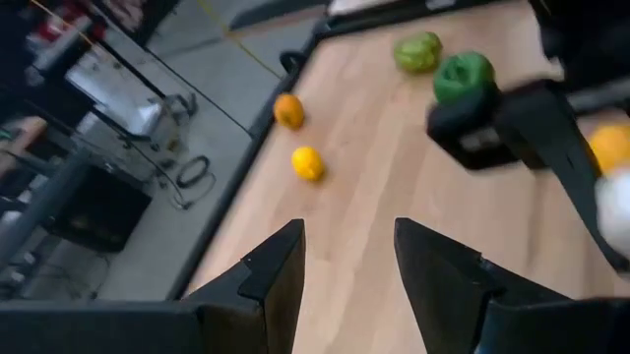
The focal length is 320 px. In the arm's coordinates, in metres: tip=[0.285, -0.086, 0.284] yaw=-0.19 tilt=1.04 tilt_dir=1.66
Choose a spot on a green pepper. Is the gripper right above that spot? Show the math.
Green pepper: pixel (465, 72)
Going straight down, the gripper lands at: (449, 352)
Offset right in the picture ≈ 0.103 m
Offset up in the picture ≈ 0.324 m
Picture right, in the arm's axes = (cos(yaw), sin(yaw)) = (cos(-0.19), sin(-0.19)) = (0.982, -0.189)
Picture up, in the arm's axes = (-sin(yaw), cos(yaw)) = (0.189, 0.982)
Move = offset right × picture right + offset up × picture up = 0.103 × (0.982, -0.189) + 0.324 × (0.189, 0.982) = (0.162, 0.299) m
New position = tip + move = (0.285, -0.086) + (0.162, 0.299) = (0.447, 0.213) m
Distance to move = √(0.162² + 0.299²) = 0.340 m
Lined up (within 0.02 m)? 0.340 ≥ 0.02, so no
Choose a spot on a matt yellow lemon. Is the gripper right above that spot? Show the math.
Matt yellow lemon: pixel (307, 161)
Going straight down, the gripper lands at: (449, 352)
Offset right in the picture ≈ -0.158 m
Offset up in the picture ≈ 0.289 m
Picture right, in the arm's axes = (cos(yaw), sin(yaw)) = (cos(-0.19), sin(-0.19)) = (0.982, -0.189)
Picture up, in the arm's axes = (-sin(yaw), cos(yaw)) = (0.189, 0.982)
Move = offset right × picture right + offset up × picture up = -0.158 × (0.982, -0.189) + 0.289 × (0.189, 0.982) = (-0.101, 0.314) m
New position = tip + move = (0.285, -0.086) + (-0.101, 0.314) = (0.184, 0.228) m
Distance to move = √((-0.101)² + 0.314²) = 0.330 m
Lined up (within 0.02 m)? 0.330 ≥ 0.02, so no
